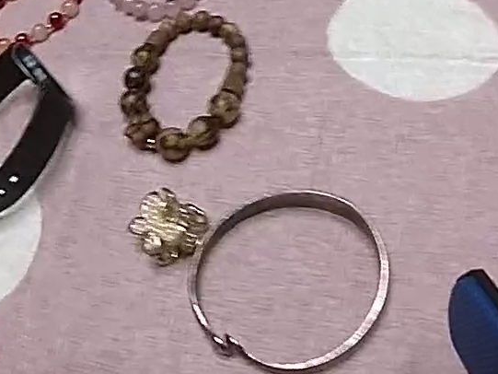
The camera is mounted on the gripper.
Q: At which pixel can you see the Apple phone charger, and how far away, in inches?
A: Apple phone charger not visible
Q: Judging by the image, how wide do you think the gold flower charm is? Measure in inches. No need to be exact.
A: 1
